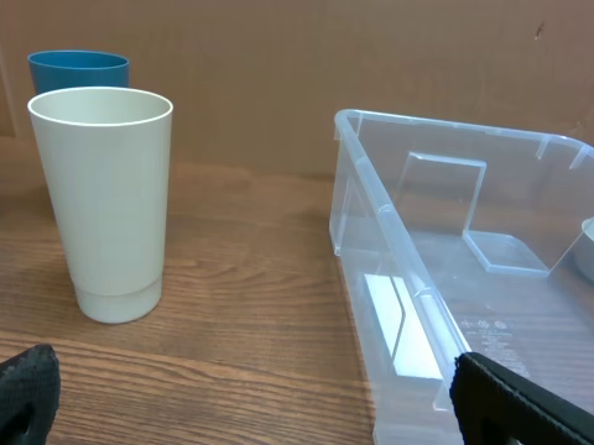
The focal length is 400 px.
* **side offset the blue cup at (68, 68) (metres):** 0.164 to the left
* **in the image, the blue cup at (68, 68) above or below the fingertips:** above
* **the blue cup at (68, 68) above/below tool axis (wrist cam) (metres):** 0.041 up
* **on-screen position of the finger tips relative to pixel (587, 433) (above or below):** above
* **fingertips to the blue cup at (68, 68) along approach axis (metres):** 0.295
